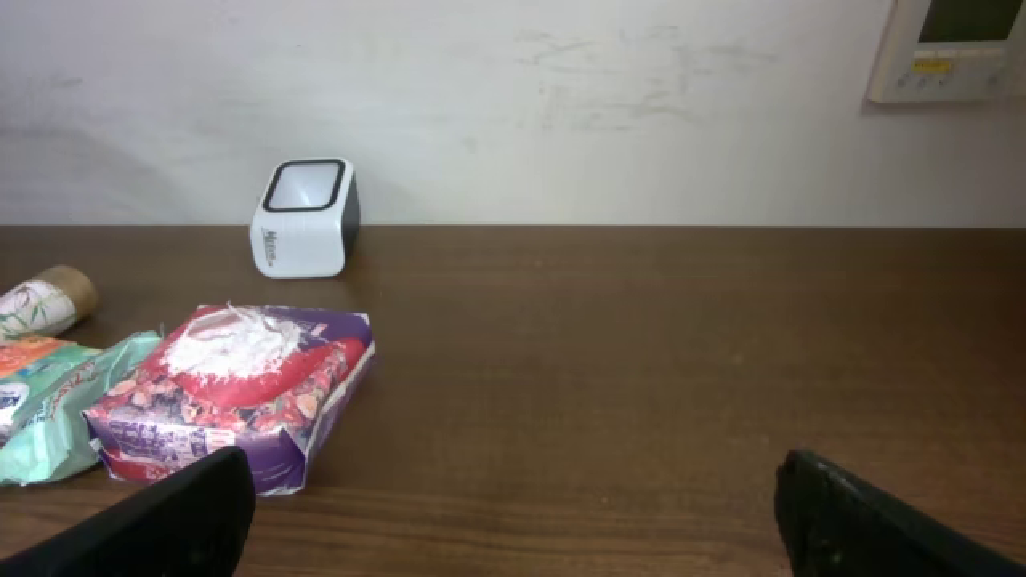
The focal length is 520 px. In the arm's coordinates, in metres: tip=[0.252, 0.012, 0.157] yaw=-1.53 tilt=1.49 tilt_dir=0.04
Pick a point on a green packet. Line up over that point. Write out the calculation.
Green packet: pixel (48, 451)
Where the gripper would land: below the picture
Offset right in the picture ≈ -0.254 m
Offset up in the picture ≈ 0.133 m
Picture right, in the arm's axes = (cos(yaw), sin(yaw)) = (cos(-1.53), sin(-1.53)) = (0.041, -0.999)
Picture up, in the arm's axes = (-sin(yaw), cos(yaw)) = (0.999, 0.041)
Move = offset right · picture right + offset up · picture up = -0.254 · (0.041, -0.999) + 0.133 · (0.999, 0.041) = (0.122, 0.259) m
Goal = tip + move = (0.252, 0.012) + (0.122, 0.259) = (0.374, 0.271) m
Length of the move = √(0.122² + 0.259²) = 0.286 m
Lined up already (within 0.02 m)? 0.286 ≥ 0.02, so no
